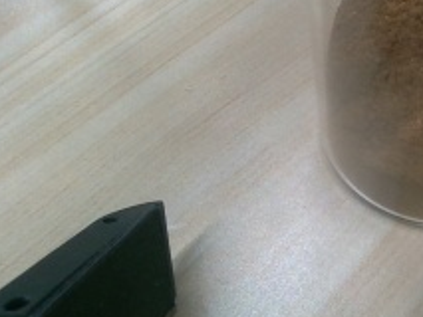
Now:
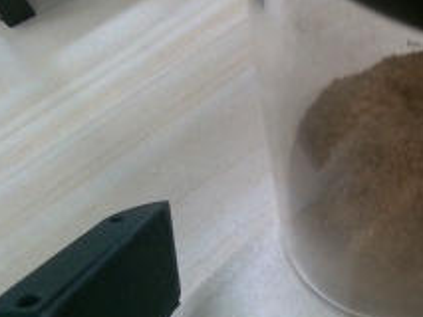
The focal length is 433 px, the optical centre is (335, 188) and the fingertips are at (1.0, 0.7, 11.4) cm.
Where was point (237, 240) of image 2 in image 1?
[275, 151]
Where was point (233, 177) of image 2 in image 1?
[268, 90]
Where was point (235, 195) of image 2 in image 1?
[271, 107]
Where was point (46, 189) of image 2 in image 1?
[79, 108]
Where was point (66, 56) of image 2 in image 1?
out of view
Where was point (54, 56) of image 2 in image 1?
out of view
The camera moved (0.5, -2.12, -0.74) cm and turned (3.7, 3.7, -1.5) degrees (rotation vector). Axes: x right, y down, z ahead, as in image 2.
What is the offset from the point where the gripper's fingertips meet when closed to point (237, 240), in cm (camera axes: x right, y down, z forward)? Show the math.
Match in image 1: (275, 151)
Lens distortion: small
Corrected for the turn = (275, 151) rotated by (-3.7, -3.7, 1.5) degrees = (247, 177)
Disparity in y = 177 − 240 = -63 px
Pixels from centre = 177 − 188 = -11 px
Depth = (focal length × move down − pixels from centre × move ahead) ÷ disparity = (433 × (-2.12) − (-11) × (-0.74)) ÷ (-63) = (-917.96 − 8.14) ÷ (-63) = -926.1 ÷ (-63) = 14.7 cm
Right of the camera = (x − centre x) × depth ÷ focal length = (237 − 335) × 14.7 ÷ 433 = -3.3 cm
Down from the camera = (y − centre y) × depth ÷ focal length = (240 − 188) × 14.7 ÷ 433 = 1.8 cm
Offset = (right, down, depth) − fingertips = (-3.3, 1.8, 14.7) − (1.0, 0.7, 11.4) = (-4.3, 1.1, 3.3) cm
If I closed now, would that point be between the fingertips? no
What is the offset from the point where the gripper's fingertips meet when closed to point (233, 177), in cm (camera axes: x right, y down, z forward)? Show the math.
Match in image 1: (268, 90)
Lens distortion: small
Corrected for the turn = (268, 90) rotated by (-3.7, -3.7, 1.5) degrees = (242, 116)
Disparity in y = 116 − 177 = -61 px
Pixels from centre = 116 − 188 = -72 px
Depth = (focal length × move down − pixels from centre × move ahead) ÷ disparity = (433 × (-2.12) − (-72) × (-0.74)) ÷ (-61) = (-917.96 − 53.28) ÷ (-61) = -971.24 ÷ (-61) = 15.9 cm
Right of the camera = (x − centre x) × depth ÷ focal length = (233 − 335) × 15.9 ÷ 433 = -3.7 cm
Down from the camera = (y − centre y) × depth ÷ focal length = (177 − 188) × 15.9 ÷ 433 = -0.4 cm
Offset = (right, down, depth) − fingertips = (-3.7, -0.4, 15.9) − (1.0, 0.7, 11.4) = (-4.7, -1.1, 4.5) cm
If I closed now, would that point be between the fingertips? no
